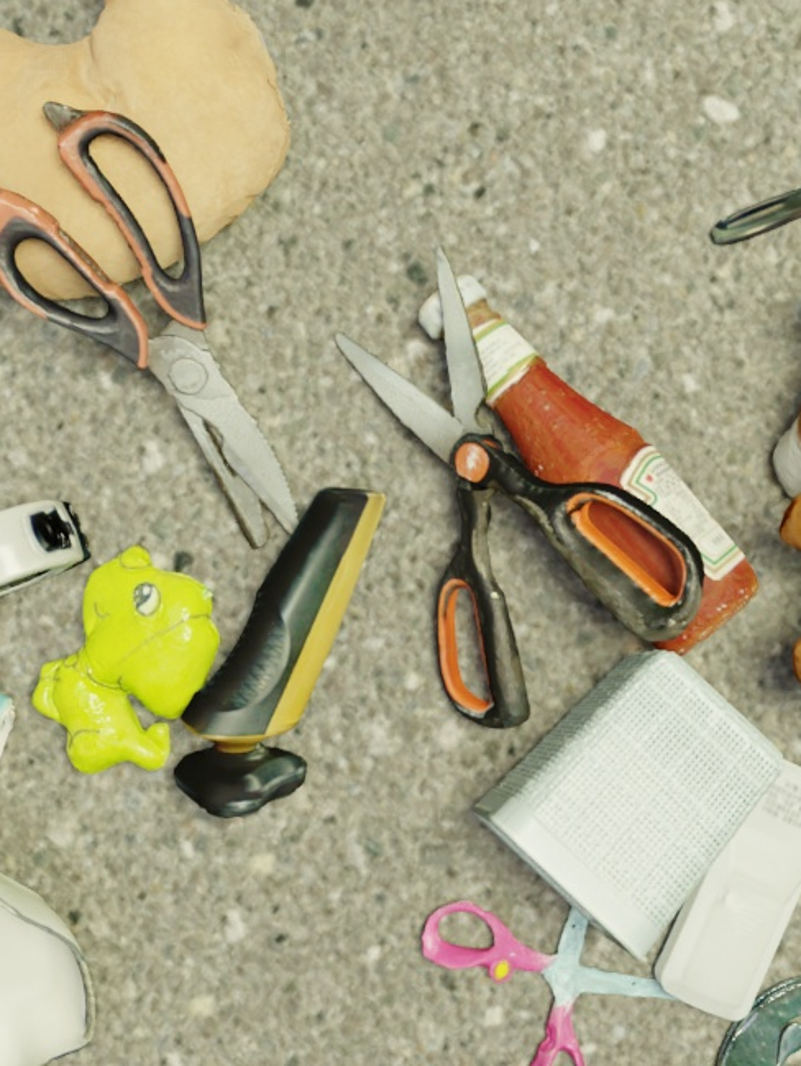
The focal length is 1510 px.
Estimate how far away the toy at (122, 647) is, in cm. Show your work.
Edges: (180, 572), (76, 770)
Real size across the view ≈ 10.6 cm
Apparent size = sqrt((180 - 76)^2 + (770 - 572)^2) = 224 px
Distance from the camera = focal length * real size / apparent size = 1510 * 10.6 / 224 = 71.5 cm
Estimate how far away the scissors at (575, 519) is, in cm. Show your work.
Edges: (438, 290), (701, 602)
Real size across the view ≈ 18.8 cm
Apparent size = sqrt((701 - 438)^2 + (602 - 290)^2) = 408 px
Distance from the camera = focal length * real size / apparent size = 1510 * 18.8 / 408 = 69.6 cm
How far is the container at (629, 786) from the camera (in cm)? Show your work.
Edges: (725, 699), (550, 886)
Real size across the view ≈ 11.7 cm
Apparent size = sqrt((725 - 550)^2 + (886 - 699)^2) = 256 px
Distance from the camera = focal length * real size / apparent size = 1510 * 11.7 / 256 = 69.0 cm
